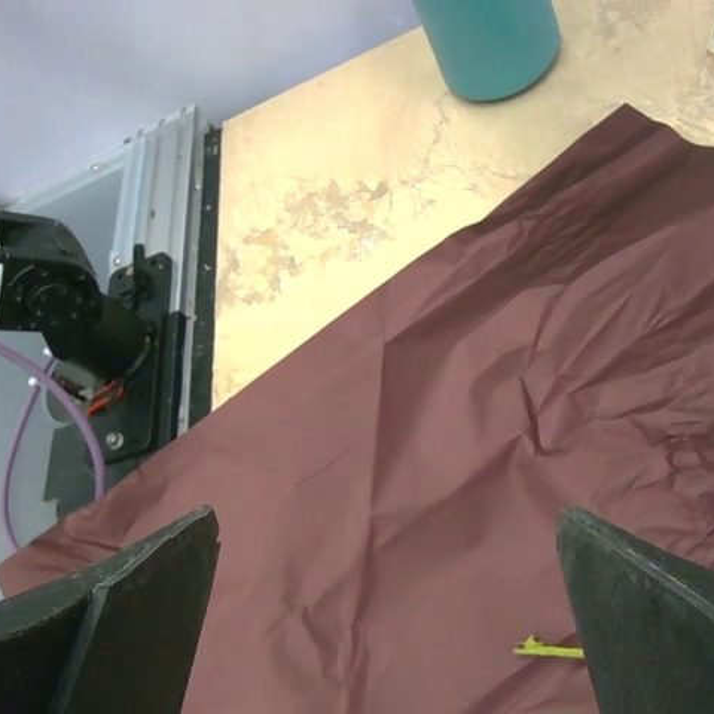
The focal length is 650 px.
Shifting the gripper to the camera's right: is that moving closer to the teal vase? Yes.
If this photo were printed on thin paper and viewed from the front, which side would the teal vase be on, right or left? Right.
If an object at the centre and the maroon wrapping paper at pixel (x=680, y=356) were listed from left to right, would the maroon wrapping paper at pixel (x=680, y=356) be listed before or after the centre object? After.
